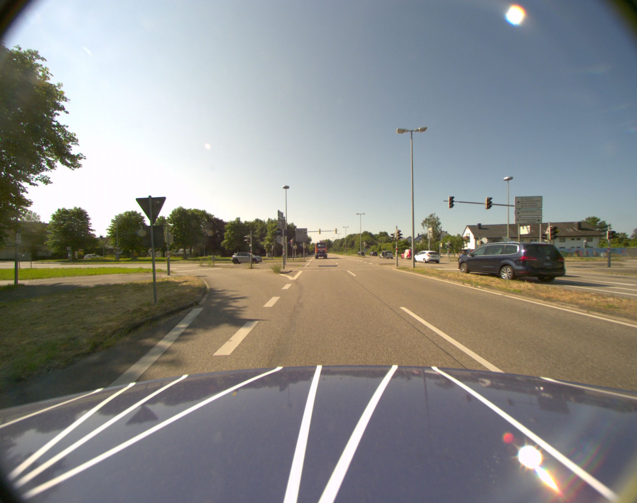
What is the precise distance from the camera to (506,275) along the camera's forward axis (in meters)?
9.85

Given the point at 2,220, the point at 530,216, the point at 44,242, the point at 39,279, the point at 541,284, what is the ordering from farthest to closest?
the point at 44,242 > the point at 530,216 > the point at 39,279 > the point at 2,220 > the point at 541,284

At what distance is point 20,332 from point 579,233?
107 m

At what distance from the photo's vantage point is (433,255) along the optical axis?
24.5 m

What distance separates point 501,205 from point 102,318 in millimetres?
29444

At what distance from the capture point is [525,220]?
21.9 m

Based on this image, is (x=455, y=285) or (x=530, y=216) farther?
(x=530, y=216)

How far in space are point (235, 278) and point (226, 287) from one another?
3487mm

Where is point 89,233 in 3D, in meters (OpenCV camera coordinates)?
(-49.37, -4.31, 48.03)

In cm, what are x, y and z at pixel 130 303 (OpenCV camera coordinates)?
(-600, 157, 711)

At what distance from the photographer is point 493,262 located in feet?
34.1

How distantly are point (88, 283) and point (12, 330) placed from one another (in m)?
11.1

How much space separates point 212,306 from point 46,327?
3371mm

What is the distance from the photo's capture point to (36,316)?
6026 mm

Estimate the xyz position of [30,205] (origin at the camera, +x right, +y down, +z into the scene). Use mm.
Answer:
(-17011, -2868, 13145)

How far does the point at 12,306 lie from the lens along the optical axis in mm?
7805

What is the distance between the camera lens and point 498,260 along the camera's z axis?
10.3 m

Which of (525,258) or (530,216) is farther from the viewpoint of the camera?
(530,216)

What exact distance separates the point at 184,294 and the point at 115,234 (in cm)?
5261

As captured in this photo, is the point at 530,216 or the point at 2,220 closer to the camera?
the point at 2,220

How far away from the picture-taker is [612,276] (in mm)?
13376

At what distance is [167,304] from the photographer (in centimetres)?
685

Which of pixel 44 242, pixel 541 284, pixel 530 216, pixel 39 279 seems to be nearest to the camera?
pixel 541 284
